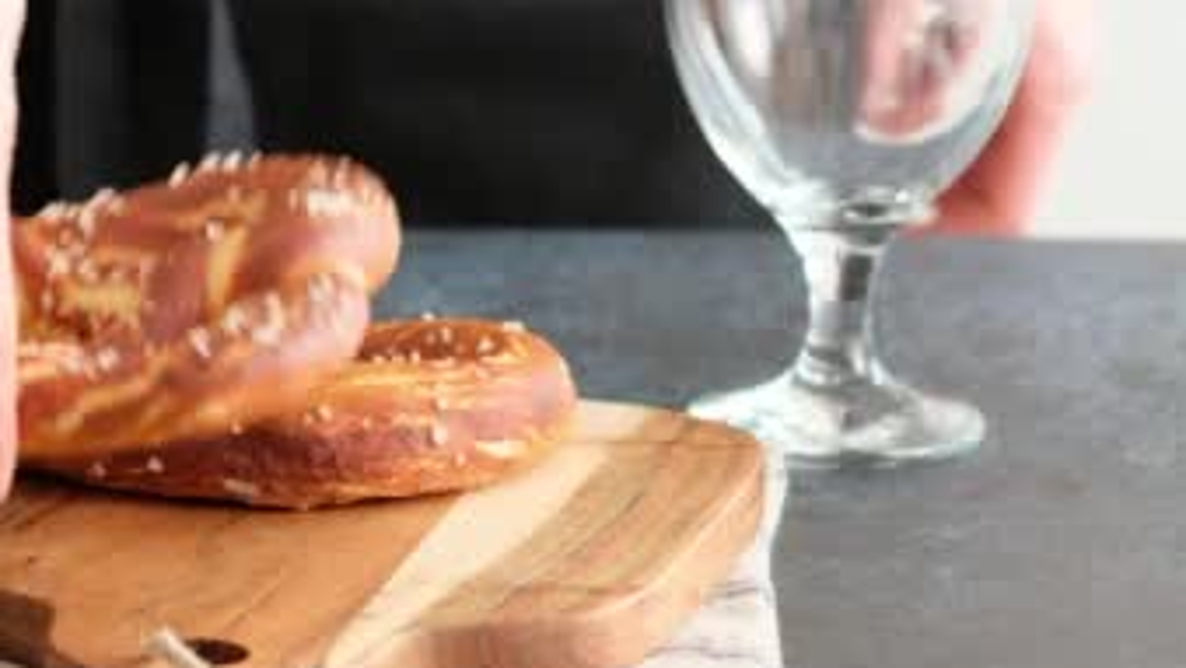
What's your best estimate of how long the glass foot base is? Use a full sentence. From one end to the other, the glass foot base is roughly 0.07m.
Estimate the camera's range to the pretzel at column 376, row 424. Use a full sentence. The estimated depth of the pretzel at column 376, row 424 from the camera is 1.24m.
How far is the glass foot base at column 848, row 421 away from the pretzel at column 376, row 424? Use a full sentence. The distance from the glass foot base at column 848, row 421 to the pretzel at column 376, row 424 is 0.16m.
